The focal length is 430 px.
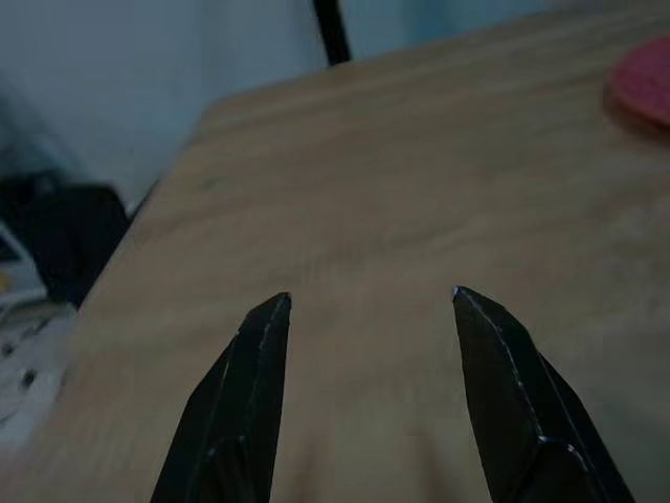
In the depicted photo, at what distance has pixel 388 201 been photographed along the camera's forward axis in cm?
30.4

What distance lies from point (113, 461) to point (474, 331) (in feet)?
0.62

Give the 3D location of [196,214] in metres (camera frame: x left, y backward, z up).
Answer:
(0.125, -0.375, 0.031)

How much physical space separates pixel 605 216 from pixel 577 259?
3.9 cm

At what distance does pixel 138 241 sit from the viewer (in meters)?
0.36

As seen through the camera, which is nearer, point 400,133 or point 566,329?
point 566,329

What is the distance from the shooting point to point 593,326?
182mm

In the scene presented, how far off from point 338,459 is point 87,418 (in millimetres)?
144

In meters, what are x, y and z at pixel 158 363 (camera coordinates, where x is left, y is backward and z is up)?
(0.103, -0.244, -0.065)

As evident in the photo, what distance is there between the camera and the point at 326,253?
0.911 ft

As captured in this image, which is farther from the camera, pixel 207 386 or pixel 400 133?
pixel 400 133

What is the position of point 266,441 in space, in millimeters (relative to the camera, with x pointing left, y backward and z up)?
(13, -77, -35)

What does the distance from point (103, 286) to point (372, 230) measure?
0.21 m

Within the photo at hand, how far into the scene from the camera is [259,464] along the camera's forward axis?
2.81 inches

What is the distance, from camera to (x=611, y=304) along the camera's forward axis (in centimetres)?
18.8

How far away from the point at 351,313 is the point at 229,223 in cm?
16.0

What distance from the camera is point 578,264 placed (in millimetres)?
211

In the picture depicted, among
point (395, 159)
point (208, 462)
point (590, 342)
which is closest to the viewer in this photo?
point (208, 462)

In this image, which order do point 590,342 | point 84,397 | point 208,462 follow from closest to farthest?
point 208,462
point 590,342
point 84,397

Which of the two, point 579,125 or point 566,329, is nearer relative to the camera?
point 566,329

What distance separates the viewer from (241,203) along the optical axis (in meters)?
0.37

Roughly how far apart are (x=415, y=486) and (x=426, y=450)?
1.4cm

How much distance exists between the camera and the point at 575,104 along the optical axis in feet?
1.13
